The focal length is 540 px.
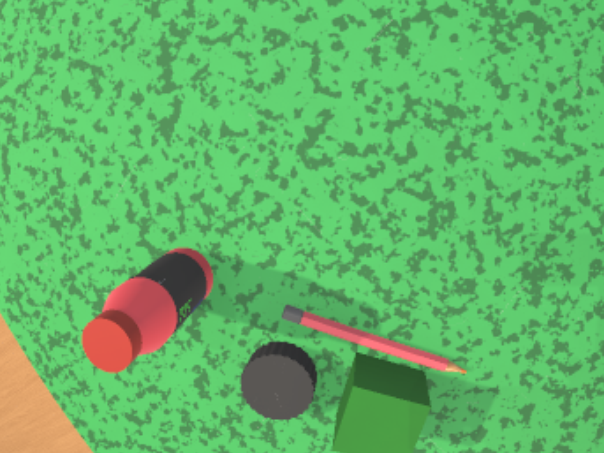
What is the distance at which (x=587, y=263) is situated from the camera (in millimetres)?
339

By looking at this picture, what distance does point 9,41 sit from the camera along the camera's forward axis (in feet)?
1.207

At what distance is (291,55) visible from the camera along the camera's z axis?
13.47 inches

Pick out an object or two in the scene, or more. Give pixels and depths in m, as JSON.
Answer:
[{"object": "pencil", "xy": [368, 339], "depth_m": 0.362}, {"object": "cap", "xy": [279, 381], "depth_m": 0.363}, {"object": "bottle", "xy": [147, 309], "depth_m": 0.283}, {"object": "cube", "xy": [381, 411], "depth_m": 0.326}]

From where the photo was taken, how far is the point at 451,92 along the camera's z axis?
0.332 meters

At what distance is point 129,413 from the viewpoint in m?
0.414

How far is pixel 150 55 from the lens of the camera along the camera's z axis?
1.165 ft

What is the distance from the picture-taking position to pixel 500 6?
316mm

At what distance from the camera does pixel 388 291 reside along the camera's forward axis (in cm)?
36.3

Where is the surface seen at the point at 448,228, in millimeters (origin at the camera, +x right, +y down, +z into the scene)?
(97, 1, 349)
